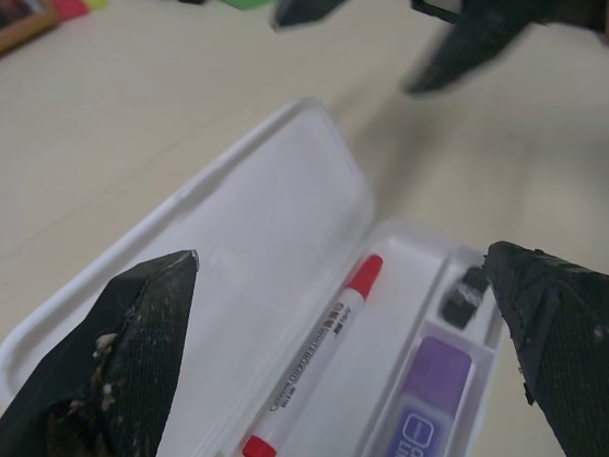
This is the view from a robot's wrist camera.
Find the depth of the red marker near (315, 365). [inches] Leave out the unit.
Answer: 9.1
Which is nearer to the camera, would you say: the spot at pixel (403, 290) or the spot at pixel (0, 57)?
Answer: spot at pixel (403, 290)
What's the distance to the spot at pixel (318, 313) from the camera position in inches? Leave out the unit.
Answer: 9.9
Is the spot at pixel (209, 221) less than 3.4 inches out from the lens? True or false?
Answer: false
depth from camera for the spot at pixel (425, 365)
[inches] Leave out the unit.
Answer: 9.1
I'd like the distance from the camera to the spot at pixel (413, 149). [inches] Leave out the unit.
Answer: 15.0
